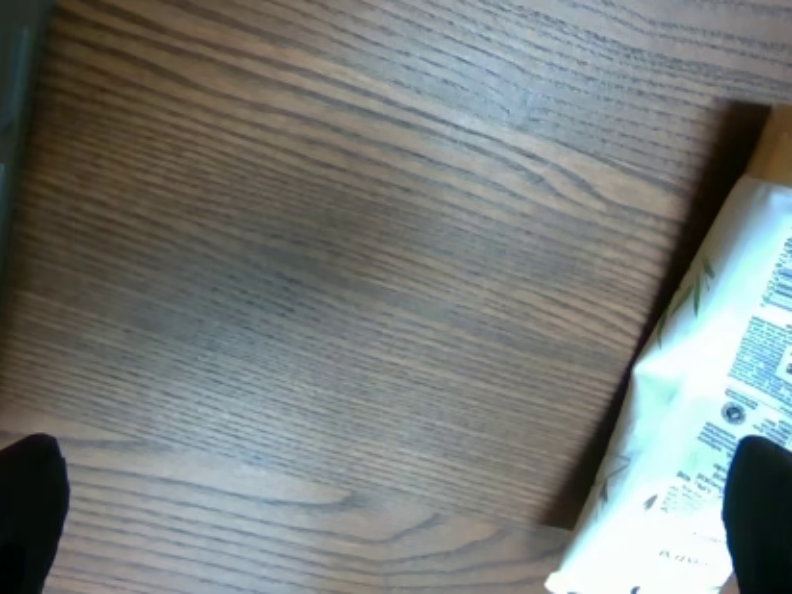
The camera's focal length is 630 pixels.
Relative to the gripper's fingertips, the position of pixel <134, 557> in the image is lower.
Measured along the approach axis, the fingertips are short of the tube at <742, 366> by 123 millimeters.
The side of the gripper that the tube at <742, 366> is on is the right.
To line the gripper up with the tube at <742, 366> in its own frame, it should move 137 millimeters right and 72 millimeters down.
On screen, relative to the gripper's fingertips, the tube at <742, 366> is higher.
